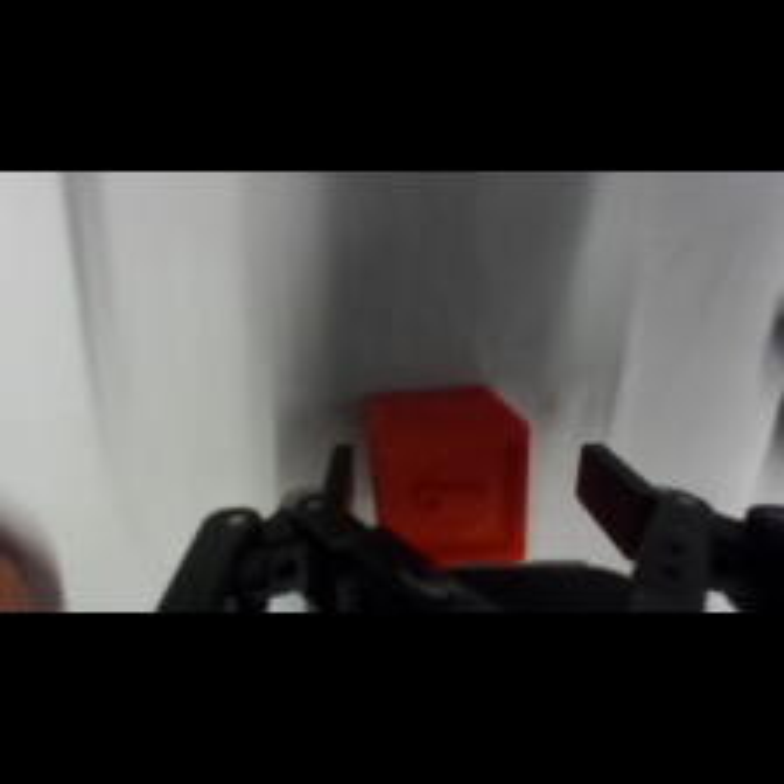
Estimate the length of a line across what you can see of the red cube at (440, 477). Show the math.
True span ≈ 5.4 cm
Opposite edges: (376, 477), (526, 477)
Span in the image = 526 − 376 = 150 px
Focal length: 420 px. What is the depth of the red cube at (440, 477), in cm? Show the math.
Distance from the camera = focal length × true span ÷ span in the image = 420 × 5.4 ÷ 150 = 15.1 cm
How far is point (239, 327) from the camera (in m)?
0.18
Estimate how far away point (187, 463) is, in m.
0.20
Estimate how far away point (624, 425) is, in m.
0.20
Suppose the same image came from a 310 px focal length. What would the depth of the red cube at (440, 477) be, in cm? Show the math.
Distance from the camera = focal length × true span ÷ span in the image = 310 × 5.4 ÷ 150 = 11.2 cm
